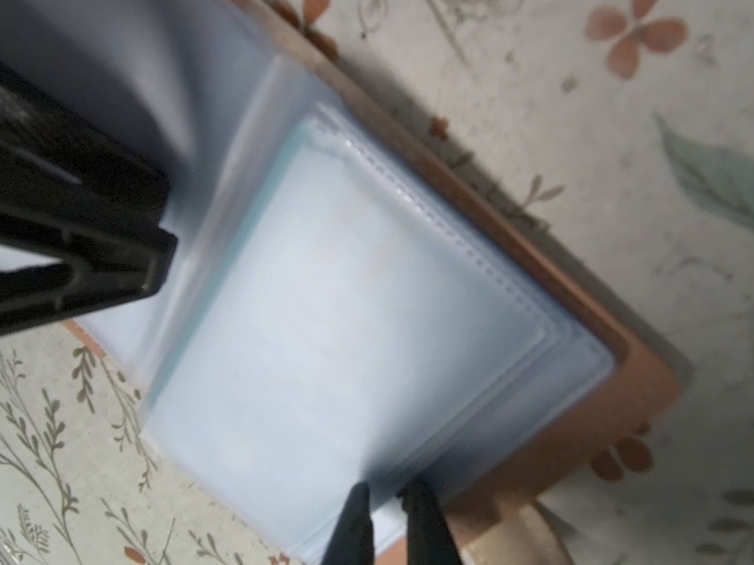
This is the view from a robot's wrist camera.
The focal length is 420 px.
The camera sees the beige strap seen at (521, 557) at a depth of 92 millimetres.
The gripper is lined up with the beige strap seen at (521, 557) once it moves 27 millimetres right and 5 millimetres down.
